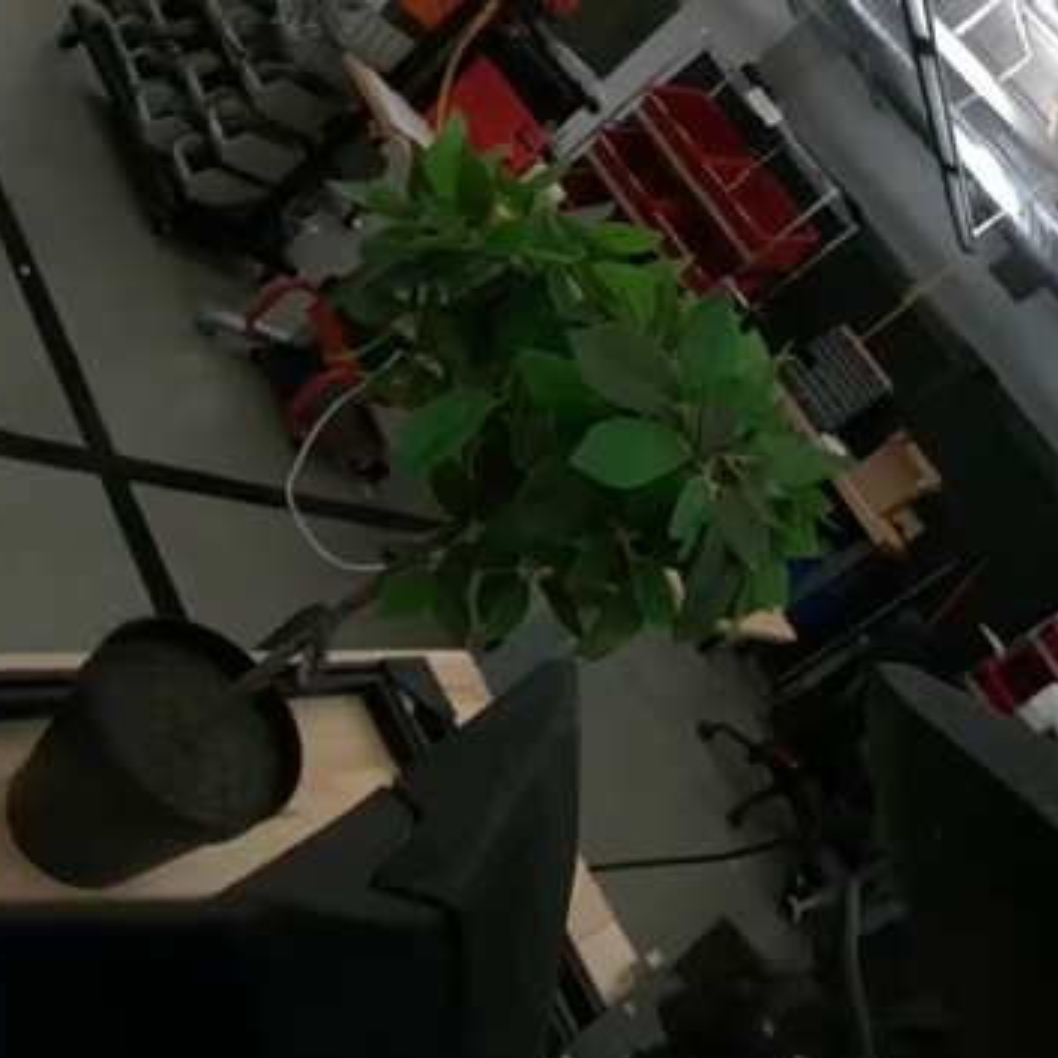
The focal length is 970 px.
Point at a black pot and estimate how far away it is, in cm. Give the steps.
Position in the image: (160, 768)
Edges: (75, 677), (207, 844)
Apparent size = sqrt((207 - 75)^2 + (844 - 677)^2) = 213 px
True size: about 9.8 cm
Distance from the camera = focal length * true size / apparent size = 970 * 9.8 / 213 = 44.6 cm
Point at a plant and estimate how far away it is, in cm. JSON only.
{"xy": [606, 448], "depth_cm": 33.3}
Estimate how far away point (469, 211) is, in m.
0.375
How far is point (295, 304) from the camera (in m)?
2.857
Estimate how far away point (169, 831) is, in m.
0.448
